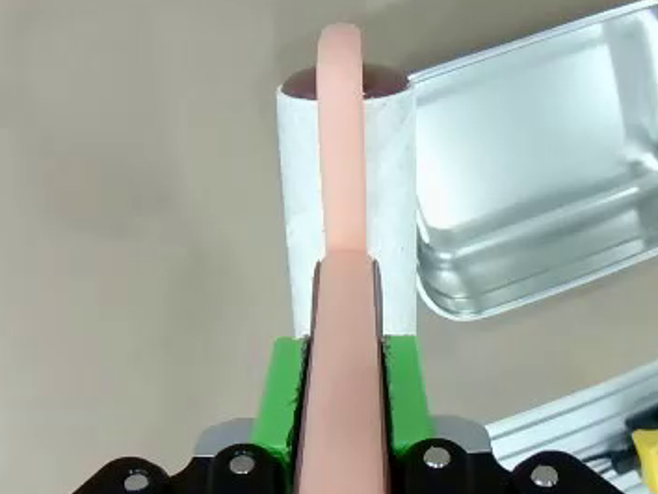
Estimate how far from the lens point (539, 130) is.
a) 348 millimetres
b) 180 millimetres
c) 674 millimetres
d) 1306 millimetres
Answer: a
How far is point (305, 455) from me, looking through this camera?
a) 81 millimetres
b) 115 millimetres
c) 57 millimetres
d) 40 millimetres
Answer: b
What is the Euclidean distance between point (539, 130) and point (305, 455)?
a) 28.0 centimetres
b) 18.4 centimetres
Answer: a
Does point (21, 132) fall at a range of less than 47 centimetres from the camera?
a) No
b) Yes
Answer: b
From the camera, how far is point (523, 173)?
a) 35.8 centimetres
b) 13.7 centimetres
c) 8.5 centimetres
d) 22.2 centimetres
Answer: a
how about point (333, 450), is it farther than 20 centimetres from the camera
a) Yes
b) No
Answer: b
